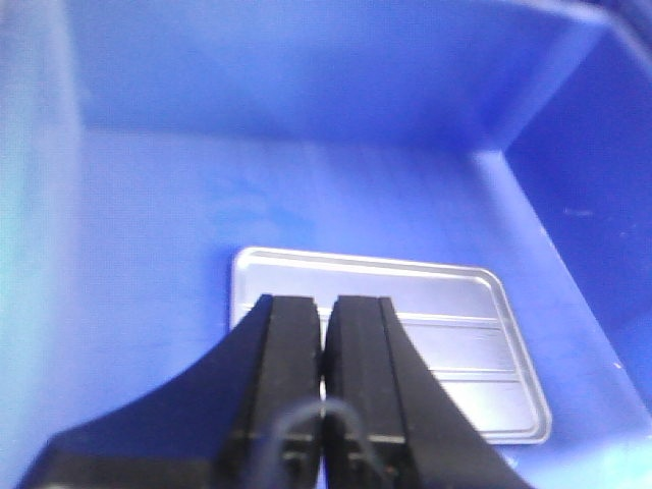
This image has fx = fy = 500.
(1) What's the distance from my viewpoint to the silver tray at <448, 352> (cm)?
Solution: 38.0 centimeters
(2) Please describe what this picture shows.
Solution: The picture shows a robot gripper with black fingers positioned over a silver, rounded rectangular object lying inside a blue container.
(3) What's the range from the camera to the blue box at <154, 223> (cm)?
Solution: 37.0 centimeters
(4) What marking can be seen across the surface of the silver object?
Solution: Straight parallel lines run across the surface of the silver object.
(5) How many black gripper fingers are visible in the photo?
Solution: Two black gripper fingers are visible.
(6) Using depth, how far is the surface at <45, 437> from the surface at <167, 177> (cm)?
Solution: 19.6 centimeters
